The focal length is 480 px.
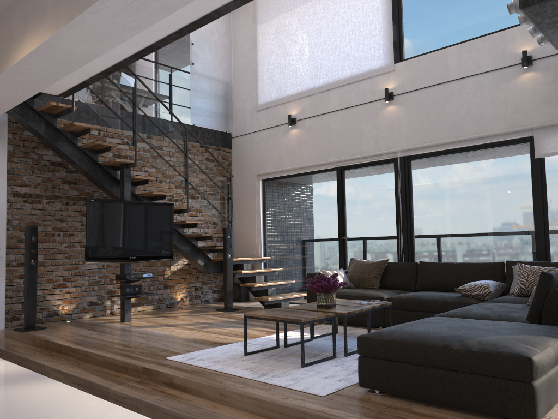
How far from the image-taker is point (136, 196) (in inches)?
260

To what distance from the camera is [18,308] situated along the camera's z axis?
19.4 ft

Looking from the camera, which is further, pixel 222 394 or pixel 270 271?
pixel 270 271

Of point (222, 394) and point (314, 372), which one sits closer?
point (222, 394)

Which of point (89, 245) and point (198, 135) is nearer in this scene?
point (89, 245)

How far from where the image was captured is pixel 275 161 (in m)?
7.90

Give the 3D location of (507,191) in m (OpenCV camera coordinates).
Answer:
(2.61, -0.29, 5.52)

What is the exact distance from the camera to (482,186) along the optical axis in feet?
18.7

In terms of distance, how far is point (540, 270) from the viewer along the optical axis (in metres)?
4.45

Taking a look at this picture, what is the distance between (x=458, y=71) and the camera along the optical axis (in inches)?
231

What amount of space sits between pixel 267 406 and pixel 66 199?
4725mm

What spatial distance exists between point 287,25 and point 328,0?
0.84 metres

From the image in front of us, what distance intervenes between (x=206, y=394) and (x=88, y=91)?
13.3 feet

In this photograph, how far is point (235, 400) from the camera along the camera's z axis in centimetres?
300

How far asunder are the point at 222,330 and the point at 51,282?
8.26 feet

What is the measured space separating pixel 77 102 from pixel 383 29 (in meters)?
4.30

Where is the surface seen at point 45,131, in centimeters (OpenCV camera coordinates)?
(-281, -103, 581)

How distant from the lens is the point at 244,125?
843 cm

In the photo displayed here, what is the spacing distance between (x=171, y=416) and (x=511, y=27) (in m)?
5.37

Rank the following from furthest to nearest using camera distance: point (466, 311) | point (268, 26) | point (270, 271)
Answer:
point (268, 26) > point (270, 271) > point (466, 311)

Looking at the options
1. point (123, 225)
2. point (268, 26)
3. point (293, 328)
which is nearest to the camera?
point (293, 328)

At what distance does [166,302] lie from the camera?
7.45 metres

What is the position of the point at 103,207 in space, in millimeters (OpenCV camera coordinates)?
(-2093, -112, 5772)
